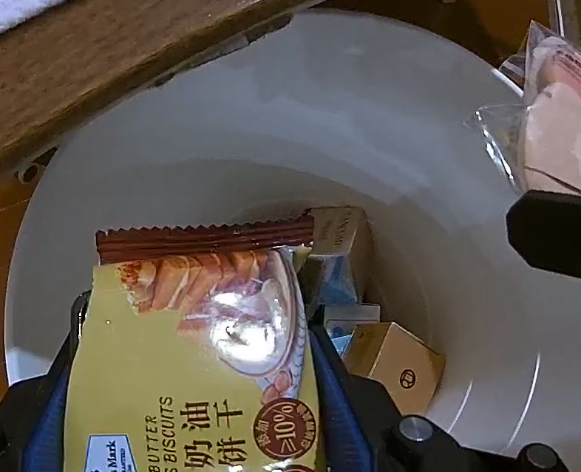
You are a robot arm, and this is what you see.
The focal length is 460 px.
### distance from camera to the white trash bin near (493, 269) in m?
0.274

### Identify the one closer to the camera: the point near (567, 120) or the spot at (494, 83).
point near (567, 120)

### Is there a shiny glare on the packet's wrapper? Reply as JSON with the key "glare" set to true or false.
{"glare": true}

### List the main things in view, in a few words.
Biscuit packet, small boxes, white container, wooden edge, pink wrapped item, black gripper parts

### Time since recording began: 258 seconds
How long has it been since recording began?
It has been 258 seconds since recording began.

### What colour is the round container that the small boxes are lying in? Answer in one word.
White

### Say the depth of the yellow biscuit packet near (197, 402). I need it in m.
0.089

